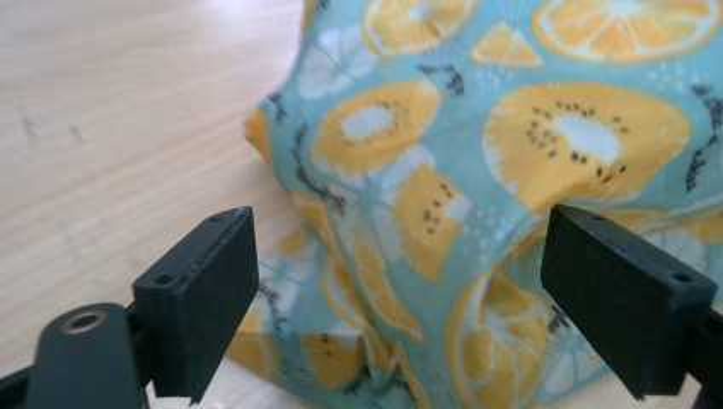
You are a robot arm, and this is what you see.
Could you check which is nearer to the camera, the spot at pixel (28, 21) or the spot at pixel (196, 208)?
Closer: the spot at pixel (196, 208)
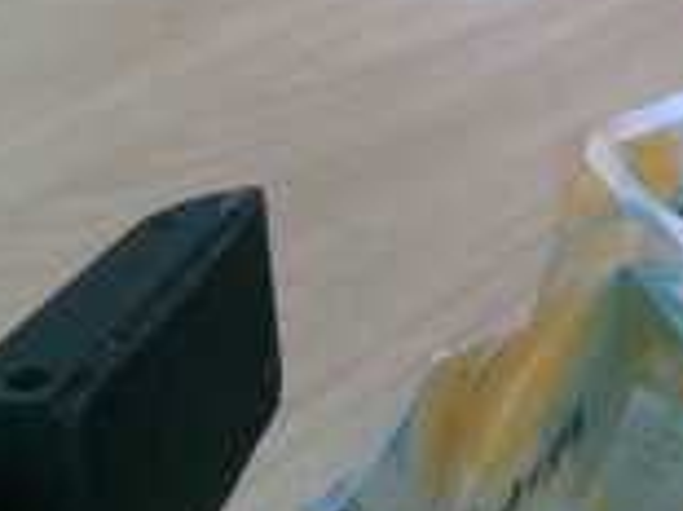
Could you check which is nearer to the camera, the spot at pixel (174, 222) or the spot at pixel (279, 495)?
Closer: the spot at pixel (174, 222)
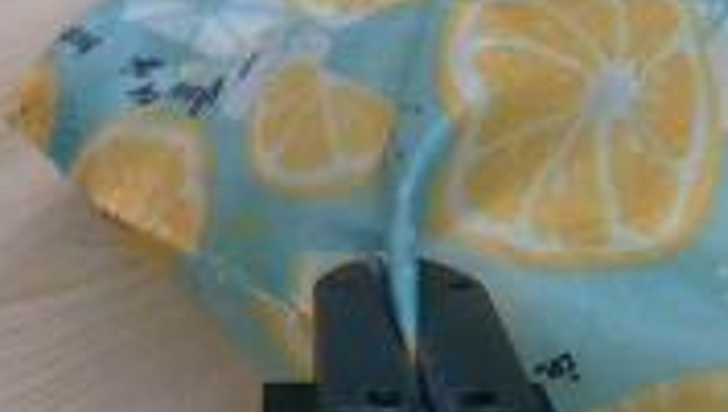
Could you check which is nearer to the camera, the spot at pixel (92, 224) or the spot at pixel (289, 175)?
Closer: the spot at pixel (289, 175)
